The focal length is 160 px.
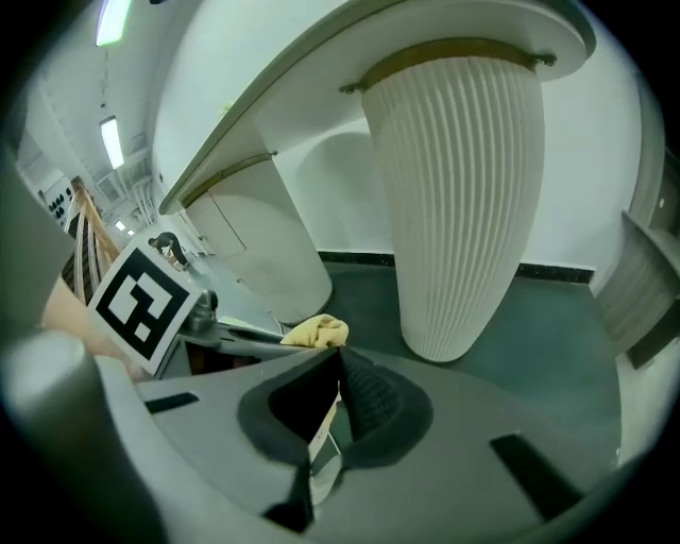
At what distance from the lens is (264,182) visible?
1.541 ft

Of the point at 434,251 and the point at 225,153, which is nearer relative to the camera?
the point at 434,251

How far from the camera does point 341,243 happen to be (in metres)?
0.97

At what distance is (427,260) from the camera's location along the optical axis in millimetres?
247

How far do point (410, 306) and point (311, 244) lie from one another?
52.7 cm

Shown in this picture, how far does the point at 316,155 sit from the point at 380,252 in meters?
0.60

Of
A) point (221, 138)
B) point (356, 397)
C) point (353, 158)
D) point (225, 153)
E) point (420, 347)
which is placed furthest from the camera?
point (353, 158)

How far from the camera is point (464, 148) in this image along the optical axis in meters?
0.12

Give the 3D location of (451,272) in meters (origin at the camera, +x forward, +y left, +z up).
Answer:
(0.229, -0.180, -0.005)

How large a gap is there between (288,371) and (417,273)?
0.28 m

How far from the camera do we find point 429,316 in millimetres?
329

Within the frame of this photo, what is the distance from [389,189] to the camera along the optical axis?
0.24m

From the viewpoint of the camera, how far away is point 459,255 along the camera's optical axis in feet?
0.66

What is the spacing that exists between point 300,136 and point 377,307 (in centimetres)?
77.6

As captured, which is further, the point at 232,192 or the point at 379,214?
the point at 379,214

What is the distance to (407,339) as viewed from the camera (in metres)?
0.52

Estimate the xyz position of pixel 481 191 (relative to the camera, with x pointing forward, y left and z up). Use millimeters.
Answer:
(135, -160, 87)
